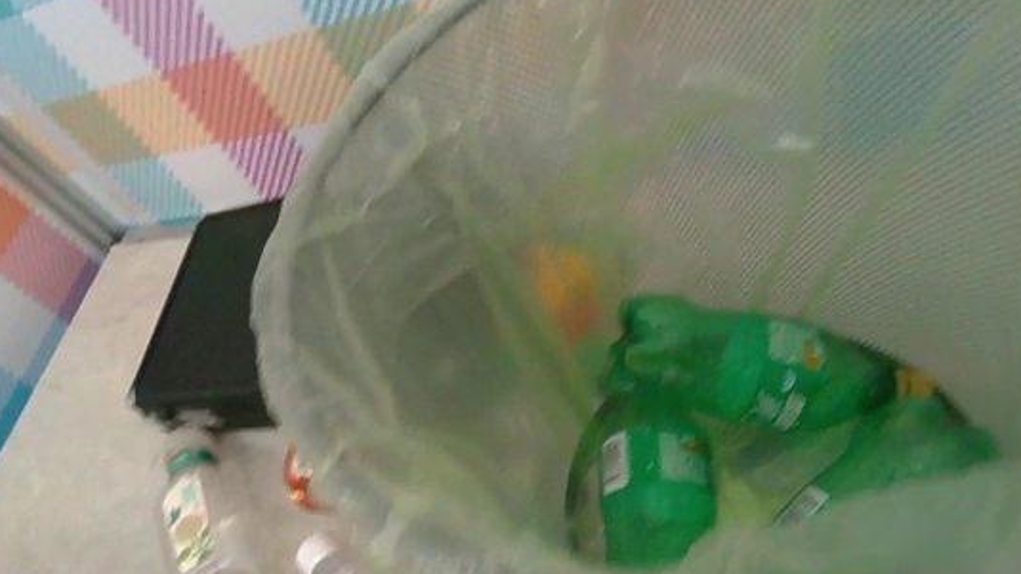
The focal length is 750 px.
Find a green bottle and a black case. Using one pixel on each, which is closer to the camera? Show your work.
Green bottle: pixel (785, 374), depth ≈ 37.7 cm
Black case: pixel (195, 380), depth ≈ 57.7 cm
Comparison: 37.7 < 57.7
Closer: green bottle
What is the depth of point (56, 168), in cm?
83.9
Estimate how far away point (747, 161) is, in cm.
34.3
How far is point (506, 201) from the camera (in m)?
0.340
